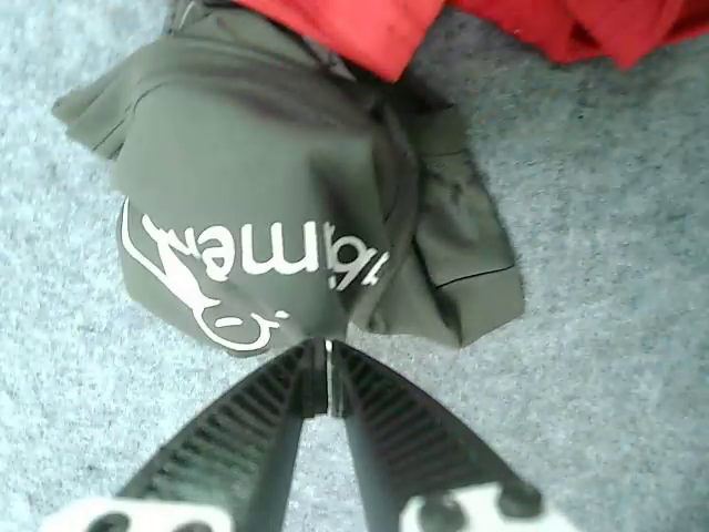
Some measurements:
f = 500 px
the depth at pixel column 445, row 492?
8.0 cm.

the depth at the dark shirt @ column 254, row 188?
13.0 cm.

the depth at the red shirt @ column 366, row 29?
14.9 cm.

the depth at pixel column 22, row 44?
21.2 cm.

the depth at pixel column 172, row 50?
16.4 cm.

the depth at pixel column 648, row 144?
19.5 cm.

